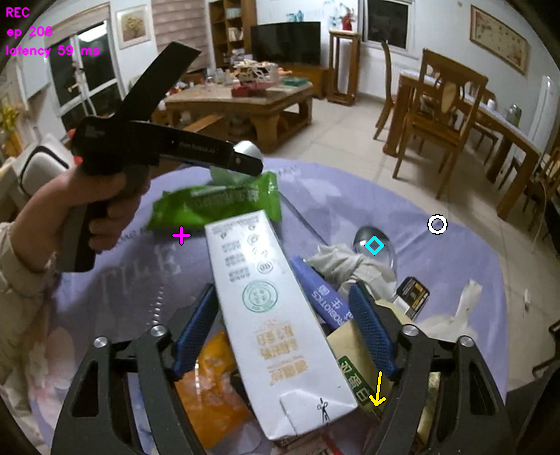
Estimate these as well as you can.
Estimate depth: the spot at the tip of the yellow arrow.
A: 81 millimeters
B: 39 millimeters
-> A
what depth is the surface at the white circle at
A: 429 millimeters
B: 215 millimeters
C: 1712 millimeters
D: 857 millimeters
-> B
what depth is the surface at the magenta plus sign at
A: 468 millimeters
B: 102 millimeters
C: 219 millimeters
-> C
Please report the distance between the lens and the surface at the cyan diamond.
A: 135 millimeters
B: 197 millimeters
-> B
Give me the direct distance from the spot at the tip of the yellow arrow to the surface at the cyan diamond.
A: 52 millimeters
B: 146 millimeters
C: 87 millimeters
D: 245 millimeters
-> B
